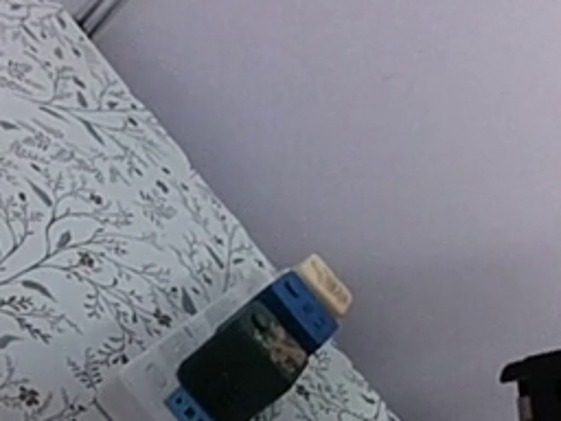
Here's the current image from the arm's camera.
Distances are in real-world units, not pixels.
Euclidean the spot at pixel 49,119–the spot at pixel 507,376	55.5 cm.
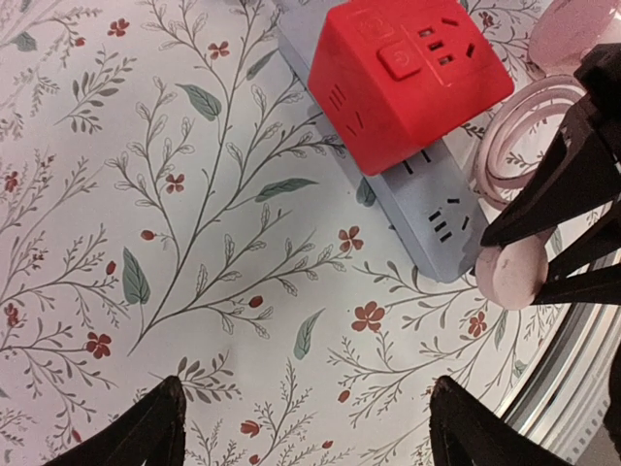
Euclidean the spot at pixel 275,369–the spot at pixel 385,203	11.1 cm.
